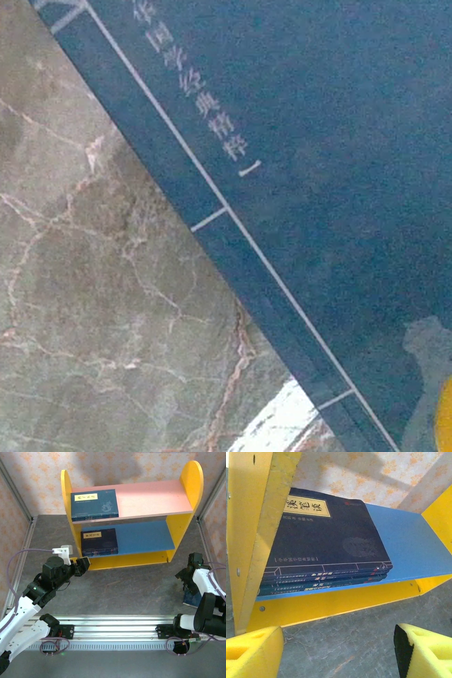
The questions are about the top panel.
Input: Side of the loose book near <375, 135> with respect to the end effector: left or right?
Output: right
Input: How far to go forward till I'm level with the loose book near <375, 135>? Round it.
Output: 3 centimeters
